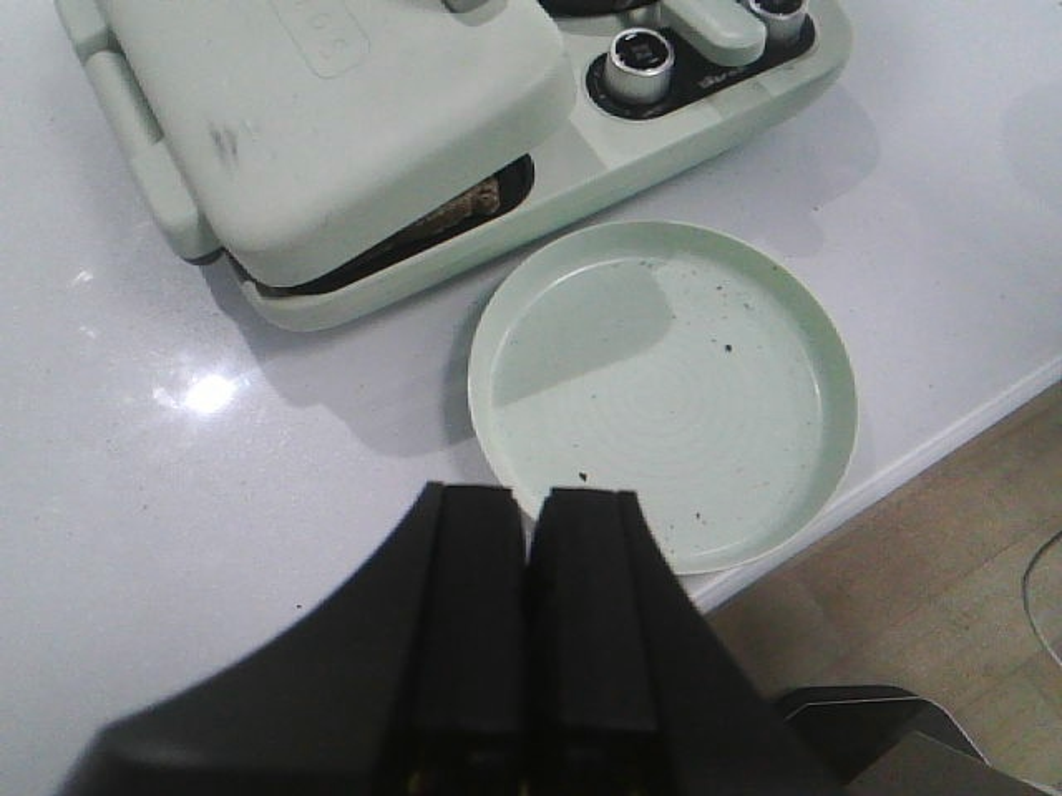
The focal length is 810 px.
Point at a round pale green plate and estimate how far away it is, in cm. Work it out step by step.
Position in the image: (654, 360)
Opposite edges: (481, 318), (846, 460)
Apparent span = sqrt((846 - 481)^2 + (460 - 318)^2) = 392 px
Actual span ≈ 18.4 cm
Depth = focal length * actual span / apparent span = 810 * 18.4 / 392 = 38.0 cm
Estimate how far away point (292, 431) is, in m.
0.390
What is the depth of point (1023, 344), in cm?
42.3
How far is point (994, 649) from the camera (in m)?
1.137
